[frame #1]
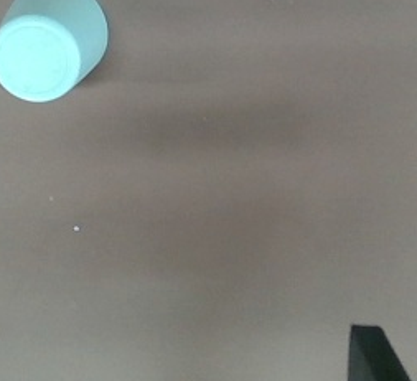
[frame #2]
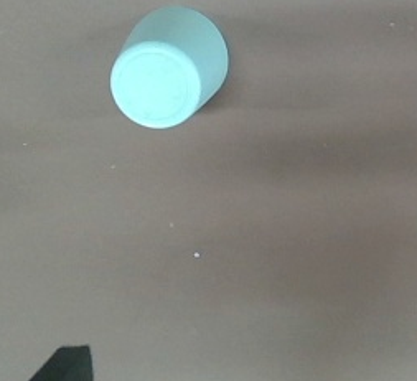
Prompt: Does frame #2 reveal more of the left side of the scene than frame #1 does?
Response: yes

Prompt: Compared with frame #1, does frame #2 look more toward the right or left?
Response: left

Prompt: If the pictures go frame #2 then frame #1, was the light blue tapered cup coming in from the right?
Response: yes

